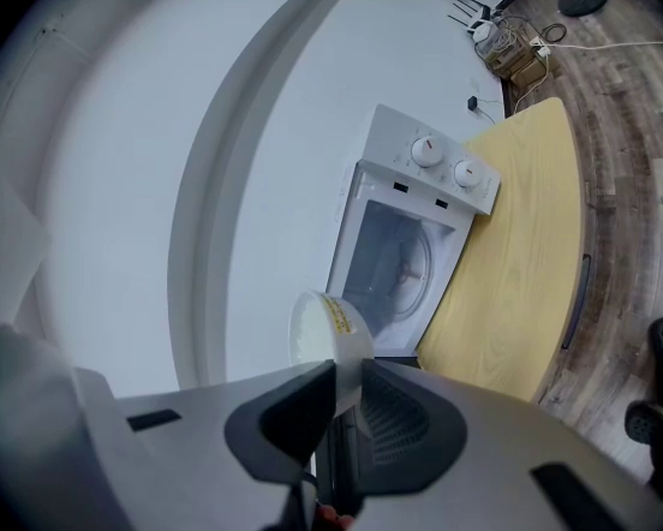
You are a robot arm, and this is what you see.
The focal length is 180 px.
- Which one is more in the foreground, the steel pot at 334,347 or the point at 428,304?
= Not in view
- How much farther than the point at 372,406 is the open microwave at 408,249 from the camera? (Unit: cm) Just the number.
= 35.9
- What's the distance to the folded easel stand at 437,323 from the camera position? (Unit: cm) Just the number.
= Not in the image
